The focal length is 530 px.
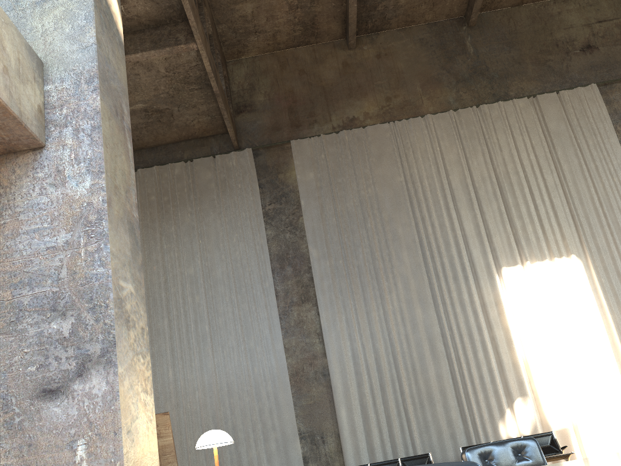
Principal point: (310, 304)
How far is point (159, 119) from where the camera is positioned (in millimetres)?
12698

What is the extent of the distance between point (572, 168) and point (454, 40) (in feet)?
15.2

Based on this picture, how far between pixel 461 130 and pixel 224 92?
18.9 ft

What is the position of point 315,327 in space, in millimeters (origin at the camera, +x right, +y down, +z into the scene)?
(103, 515, 12028)

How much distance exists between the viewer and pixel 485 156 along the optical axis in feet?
41.9

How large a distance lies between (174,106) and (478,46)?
7944mm

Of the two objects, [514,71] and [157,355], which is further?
[514,71]

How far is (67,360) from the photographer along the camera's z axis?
321 centimetres

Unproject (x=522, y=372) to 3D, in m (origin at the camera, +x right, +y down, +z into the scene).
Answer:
(4.48, 1.43, 11.26)

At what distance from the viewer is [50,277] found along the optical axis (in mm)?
3375

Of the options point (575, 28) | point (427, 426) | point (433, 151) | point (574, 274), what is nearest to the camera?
point (427, 426)

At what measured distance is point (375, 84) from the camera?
13742 mm

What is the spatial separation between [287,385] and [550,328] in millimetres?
5790

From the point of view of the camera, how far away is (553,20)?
13.9 metres

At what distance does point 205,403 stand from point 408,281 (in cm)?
522

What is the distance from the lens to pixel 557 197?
12.4 metres

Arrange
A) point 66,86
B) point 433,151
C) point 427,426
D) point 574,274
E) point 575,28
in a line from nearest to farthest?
point 66,86
point 427,426
point 574,274
point 433,151
point 575,28

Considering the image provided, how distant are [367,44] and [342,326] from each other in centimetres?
773

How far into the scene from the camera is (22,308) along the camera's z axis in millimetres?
3325

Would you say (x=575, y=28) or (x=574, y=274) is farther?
(x=575, y=28)

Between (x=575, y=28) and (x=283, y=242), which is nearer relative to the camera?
(x=283, y=242)

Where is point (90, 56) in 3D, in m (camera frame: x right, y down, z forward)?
(-1.59, -1.79, 3.84)

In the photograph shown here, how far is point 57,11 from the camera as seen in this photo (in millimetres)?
3981
